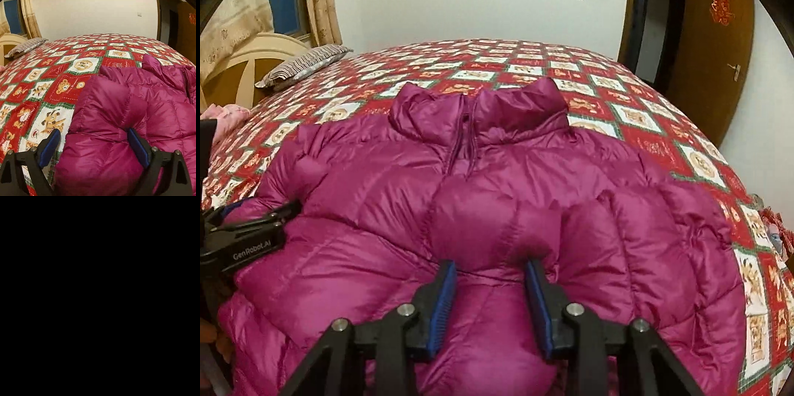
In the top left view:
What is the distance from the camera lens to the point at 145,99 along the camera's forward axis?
0.385 feet

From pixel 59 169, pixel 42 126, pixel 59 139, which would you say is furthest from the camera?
pixel 42 126

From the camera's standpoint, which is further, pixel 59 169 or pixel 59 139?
pixel 59 139

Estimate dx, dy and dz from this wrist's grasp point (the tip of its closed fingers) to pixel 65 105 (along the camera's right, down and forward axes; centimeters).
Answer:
(-4.8, -3.1, 2.1)

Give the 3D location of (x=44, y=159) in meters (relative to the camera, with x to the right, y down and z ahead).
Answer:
(-0.046, 0.052, 0.057)

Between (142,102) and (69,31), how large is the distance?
2012mm

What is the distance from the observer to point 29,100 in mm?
170

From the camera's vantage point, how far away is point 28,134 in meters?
0.108

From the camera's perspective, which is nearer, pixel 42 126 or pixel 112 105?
pixel 112 105

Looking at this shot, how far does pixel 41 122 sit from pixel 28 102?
8.1 centimetres

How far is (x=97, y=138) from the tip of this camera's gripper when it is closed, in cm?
4.1

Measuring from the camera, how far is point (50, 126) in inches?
4.74

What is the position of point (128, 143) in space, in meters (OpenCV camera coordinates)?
(0.036, 0.053, 0.094)

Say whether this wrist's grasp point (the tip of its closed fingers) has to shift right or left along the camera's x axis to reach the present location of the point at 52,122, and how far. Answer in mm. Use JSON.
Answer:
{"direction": "left", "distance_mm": 62}

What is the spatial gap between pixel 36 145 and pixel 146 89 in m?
0.180

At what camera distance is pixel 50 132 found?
0.113 metres

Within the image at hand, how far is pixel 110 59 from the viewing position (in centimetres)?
25.7

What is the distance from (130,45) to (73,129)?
495 mm

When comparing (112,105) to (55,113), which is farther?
(55,113)

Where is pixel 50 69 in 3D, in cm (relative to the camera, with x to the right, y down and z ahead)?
(-15.1, -9.2, 25.8)

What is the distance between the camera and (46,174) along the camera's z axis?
68 mm

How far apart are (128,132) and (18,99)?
0.260m

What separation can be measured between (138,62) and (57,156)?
0.291 metres

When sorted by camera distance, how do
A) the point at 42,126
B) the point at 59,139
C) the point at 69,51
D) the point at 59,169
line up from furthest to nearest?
1. the point at 69,51
2. the point at 42,126
3. the point at 59,139
4. the point at 59,169

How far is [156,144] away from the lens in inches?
3.16

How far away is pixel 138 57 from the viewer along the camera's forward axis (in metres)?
0.273

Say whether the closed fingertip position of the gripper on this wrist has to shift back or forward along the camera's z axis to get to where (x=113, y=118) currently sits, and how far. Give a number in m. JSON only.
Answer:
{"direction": "back", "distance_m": 0.028}
